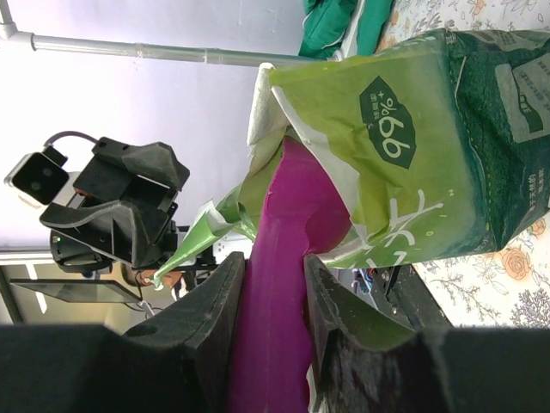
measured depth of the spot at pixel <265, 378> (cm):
8.8
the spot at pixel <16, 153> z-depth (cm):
77.5
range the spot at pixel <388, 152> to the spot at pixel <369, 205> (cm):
2.6
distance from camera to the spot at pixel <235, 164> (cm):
85.0
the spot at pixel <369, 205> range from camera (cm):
16.3
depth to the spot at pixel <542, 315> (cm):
28.9
